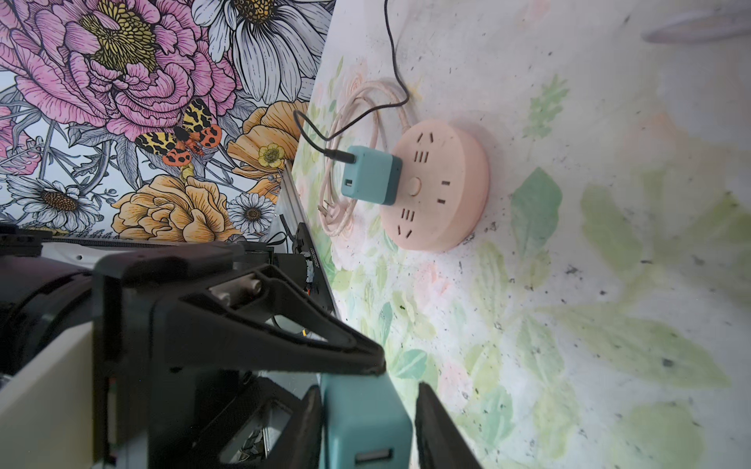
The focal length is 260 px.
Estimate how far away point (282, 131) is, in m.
0.597
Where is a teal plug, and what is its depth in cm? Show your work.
Position in the image: (371, 174)
Edges: (344, 169), (398, 180)
Size in pixels = √((398 - 344)² + (180 - 169)²) = 55 px
Real size ≈ 4.9 cm
Distance from the camera = focal length × real size / size in pixels = 260 × 4.9 / 55 = 23.2 cm
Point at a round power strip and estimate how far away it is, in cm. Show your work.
Position in the image: (434, 213)
Edges: (399, 180), (487, 198)
Size in pixels = √((487 - 399)² + (198 - 180)²) = 90 px
Real size ≈ 7.6 cm
Distance from the camera = focal length × real size / size in pixels = 260 × 7.6 / 90 = 22.0 cm
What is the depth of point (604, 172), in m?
0.142
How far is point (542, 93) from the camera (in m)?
0.170
